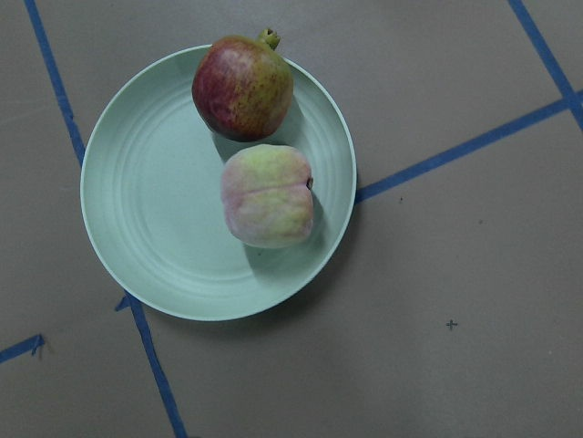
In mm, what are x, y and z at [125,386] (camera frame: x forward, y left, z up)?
(356, 142, -143)

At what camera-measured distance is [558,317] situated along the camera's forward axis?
32.5 cm

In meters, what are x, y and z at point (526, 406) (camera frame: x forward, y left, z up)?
(0.320, -0.178, -0.144)

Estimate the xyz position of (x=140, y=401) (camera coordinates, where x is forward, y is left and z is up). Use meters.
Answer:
(0.353, 0.127, -0.154)

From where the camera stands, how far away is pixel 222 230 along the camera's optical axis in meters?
0.356

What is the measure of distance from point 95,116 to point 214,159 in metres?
0.125

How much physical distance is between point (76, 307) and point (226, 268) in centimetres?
14.0

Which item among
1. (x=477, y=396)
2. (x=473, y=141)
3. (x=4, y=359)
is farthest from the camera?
(x=4, y=359)

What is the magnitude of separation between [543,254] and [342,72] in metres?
0.221

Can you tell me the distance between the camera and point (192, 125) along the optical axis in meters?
0.366

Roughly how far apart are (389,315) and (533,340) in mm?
110

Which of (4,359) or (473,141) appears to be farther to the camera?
(4,359)

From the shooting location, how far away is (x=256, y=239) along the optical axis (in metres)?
0.295

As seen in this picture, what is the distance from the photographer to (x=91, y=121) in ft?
1.273

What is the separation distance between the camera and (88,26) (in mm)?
400

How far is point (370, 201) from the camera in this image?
1.154ft

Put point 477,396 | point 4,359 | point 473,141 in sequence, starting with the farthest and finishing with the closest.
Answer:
point 4,359 > point 473,141 > point 477,396

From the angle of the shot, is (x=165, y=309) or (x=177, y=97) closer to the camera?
(x=165, y=309)

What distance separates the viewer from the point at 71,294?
0.371 meters

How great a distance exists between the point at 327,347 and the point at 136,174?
0.710 ft

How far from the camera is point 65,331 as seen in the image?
1.205 feet

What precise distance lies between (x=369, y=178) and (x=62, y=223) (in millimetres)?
276

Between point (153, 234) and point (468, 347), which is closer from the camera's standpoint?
point (468, 347)
